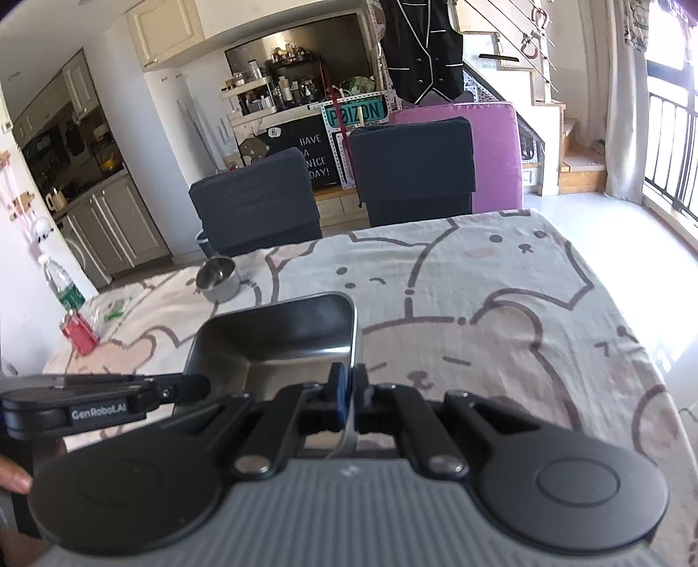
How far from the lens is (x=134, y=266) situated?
239.2cm

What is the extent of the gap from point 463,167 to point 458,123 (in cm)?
14.4

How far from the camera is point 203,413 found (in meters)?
0.075

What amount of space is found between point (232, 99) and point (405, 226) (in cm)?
185.0

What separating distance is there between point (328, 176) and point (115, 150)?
5.405 feet

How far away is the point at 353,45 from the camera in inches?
68.31

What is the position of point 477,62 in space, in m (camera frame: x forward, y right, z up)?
(1.408, 0.749, 1.360)

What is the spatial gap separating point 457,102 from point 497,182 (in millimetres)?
530

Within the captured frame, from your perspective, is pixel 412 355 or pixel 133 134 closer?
pixel 412 355

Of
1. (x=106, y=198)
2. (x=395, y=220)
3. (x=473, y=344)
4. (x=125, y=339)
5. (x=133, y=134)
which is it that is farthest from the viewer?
(x=106, y=198)

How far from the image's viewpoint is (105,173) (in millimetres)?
1856

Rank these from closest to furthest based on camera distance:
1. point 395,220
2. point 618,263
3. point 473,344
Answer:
point 473,344, point 395,220, point 618,263

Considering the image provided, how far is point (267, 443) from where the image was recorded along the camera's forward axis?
0.204ft

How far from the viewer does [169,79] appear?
1.640 m

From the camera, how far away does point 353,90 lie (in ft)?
5.408

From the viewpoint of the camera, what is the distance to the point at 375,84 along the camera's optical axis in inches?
66.59

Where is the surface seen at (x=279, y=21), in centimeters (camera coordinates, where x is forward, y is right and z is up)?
(141.3, -42.0, 168.1)

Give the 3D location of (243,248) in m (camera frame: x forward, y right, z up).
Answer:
(1.037, -0.350, 0.161)

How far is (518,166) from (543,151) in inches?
16.76

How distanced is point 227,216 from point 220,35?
4.520 feet

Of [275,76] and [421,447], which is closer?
[421,447]

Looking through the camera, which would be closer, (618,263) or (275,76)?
(618,263)

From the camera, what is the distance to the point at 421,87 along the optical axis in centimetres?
150.6
